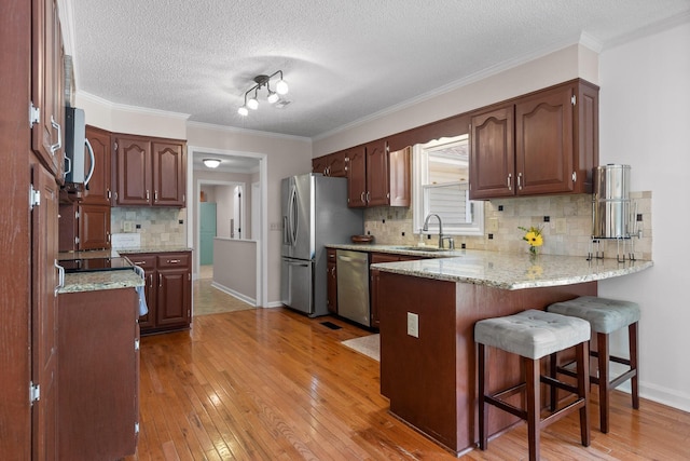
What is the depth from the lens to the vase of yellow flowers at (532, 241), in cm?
308.4
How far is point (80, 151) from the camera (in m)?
1.920
